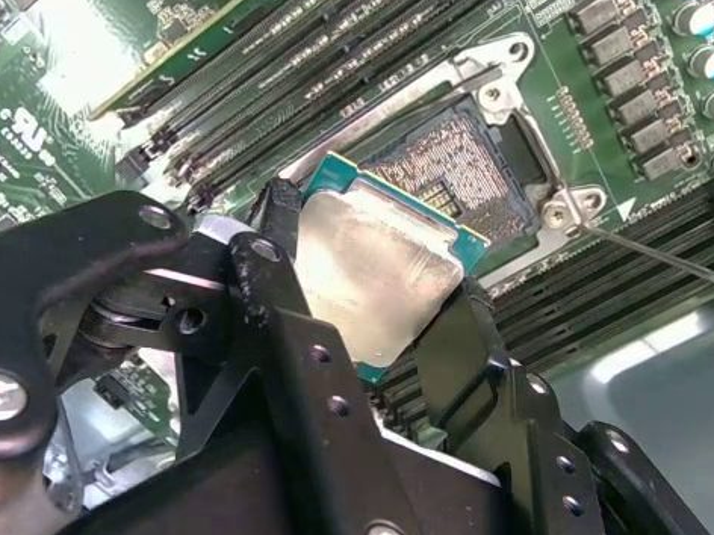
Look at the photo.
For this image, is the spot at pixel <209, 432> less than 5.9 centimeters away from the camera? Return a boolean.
false

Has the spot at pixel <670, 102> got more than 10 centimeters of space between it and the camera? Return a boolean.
true

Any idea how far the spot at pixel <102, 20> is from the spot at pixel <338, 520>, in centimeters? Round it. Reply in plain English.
The distance separating the spot at pixel <102, 20> and the spot at pixel <338, 520> is roughly 16 centimeters.

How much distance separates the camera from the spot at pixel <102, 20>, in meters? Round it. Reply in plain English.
The depth of the spot at pixel <102, 20> is 0.17 meters.

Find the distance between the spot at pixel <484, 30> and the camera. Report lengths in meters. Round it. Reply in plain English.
In camera coordinates, the spot at pixel <484, 30> has a depth of 0.17 meters.

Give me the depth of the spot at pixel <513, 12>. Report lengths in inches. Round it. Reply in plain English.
The camera sees the spot at pixel <513, 12> at a depth of 7 inches.

